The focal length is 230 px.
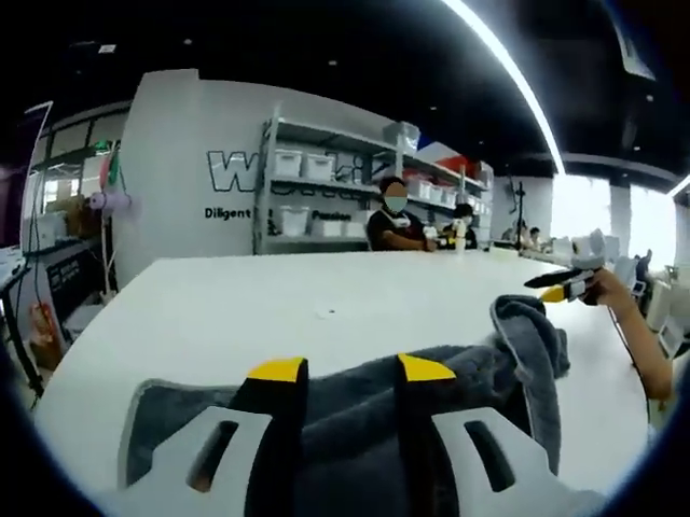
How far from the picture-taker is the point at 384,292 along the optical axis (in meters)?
0.555

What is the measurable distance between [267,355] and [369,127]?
3.463 meters

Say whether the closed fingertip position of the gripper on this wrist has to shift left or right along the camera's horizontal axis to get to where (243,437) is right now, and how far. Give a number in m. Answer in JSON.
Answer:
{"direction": "left", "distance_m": 0.037}

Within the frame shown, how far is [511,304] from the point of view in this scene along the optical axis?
31.4cm

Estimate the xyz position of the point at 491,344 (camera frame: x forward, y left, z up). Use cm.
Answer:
(29.4, -22.5, -13.7)

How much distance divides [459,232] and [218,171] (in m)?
2.388

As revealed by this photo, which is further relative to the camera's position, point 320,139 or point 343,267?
point 320,139

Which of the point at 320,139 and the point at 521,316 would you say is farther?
the point at 320,139

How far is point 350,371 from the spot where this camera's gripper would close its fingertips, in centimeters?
13.2

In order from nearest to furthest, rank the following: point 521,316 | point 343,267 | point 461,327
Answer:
point 521,316
point 461,327
point 343,267

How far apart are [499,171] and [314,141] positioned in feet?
17.417

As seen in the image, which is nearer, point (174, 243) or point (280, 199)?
point (174, 243)

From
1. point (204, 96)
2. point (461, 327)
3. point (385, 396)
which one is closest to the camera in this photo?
point (385, 396)

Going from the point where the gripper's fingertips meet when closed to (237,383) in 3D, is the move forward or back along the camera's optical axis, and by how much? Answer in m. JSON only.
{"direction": "forward", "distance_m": 0.071}

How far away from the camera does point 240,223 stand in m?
2.338

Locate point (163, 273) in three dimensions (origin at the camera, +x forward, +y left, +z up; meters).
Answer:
(0.523, 0.563, -0.045)

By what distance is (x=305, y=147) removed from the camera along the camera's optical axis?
2537 millimetres

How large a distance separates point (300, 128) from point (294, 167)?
461 mm

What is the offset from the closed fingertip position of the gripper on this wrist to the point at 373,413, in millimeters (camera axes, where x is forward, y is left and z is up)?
(32, -23, -77)

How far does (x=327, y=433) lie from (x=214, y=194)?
2.568 m

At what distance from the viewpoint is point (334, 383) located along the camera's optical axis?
208 mm

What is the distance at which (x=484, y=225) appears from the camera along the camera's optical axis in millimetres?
4455

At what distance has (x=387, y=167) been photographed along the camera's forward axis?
127.48 inches

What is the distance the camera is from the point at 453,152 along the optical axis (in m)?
4.203

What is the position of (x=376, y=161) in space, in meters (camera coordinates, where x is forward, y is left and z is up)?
(3.138, -0.404, 1.427)

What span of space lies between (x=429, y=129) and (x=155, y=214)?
170.56 inches

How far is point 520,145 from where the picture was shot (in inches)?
136.76
